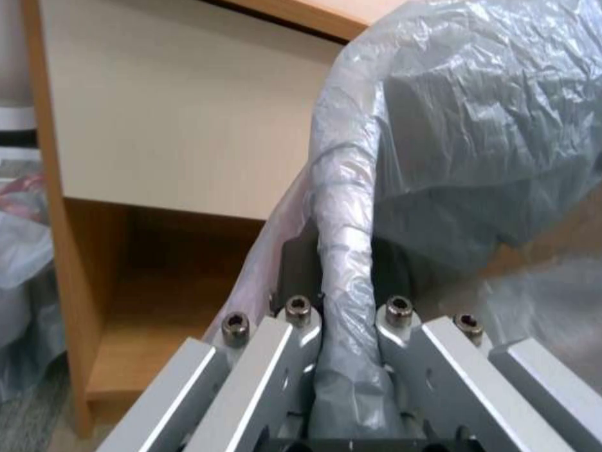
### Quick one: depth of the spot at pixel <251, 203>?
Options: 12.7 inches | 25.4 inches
12.7 inches

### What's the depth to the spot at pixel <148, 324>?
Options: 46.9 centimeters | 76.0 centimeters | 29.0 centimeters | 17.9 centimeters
46.9 centimeters

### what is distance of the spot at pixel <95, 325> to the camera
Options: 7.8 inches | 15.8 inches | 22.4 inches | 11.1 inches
15.8 inches

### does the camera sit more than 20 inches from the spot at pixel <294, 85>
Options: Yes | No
No

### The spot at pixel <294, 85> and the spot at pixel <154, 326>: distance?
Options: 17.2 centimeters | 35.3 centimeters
35.3 centimeters

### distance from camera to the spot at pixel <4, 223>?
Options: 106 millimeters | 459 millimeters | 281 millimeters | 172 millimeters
459 millimeters

